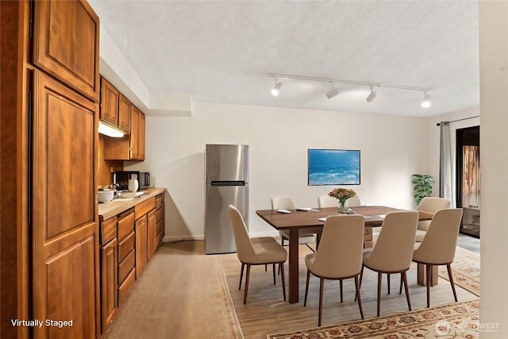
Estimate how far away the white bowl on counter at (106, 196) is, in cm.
236.7
